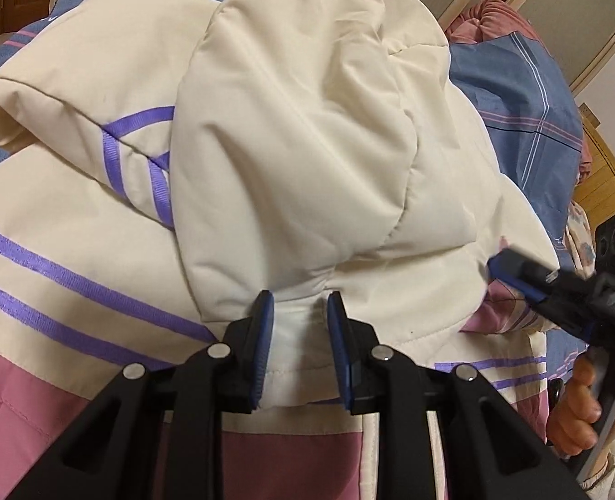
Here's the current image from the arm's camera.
[request] Report the depth value at pixel (x=387, y=240).
[reply] roughly 107 mm
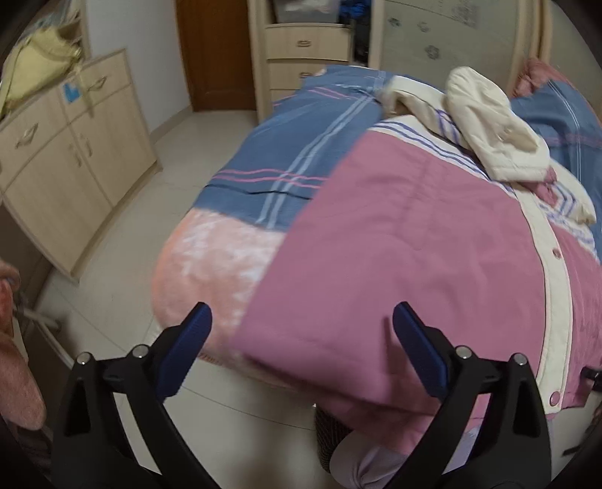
[request] Report the depth value at pixel (x=481, y=223).
[reply] roughly 156 mm
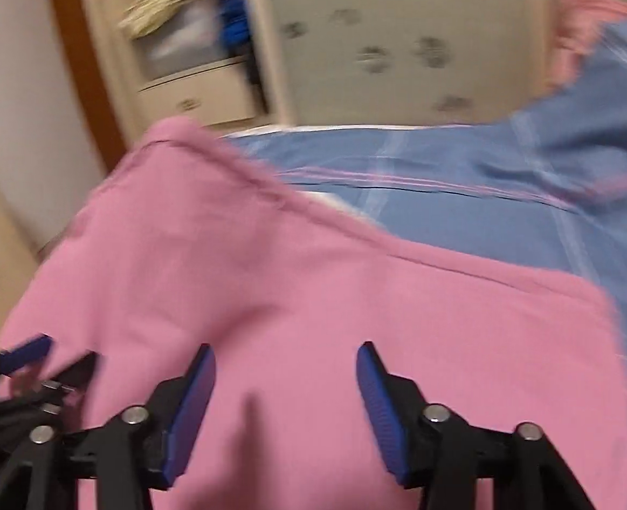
[request] Report the depth value at pixel (x=419, y=123).
[reply] roughly 885 mm
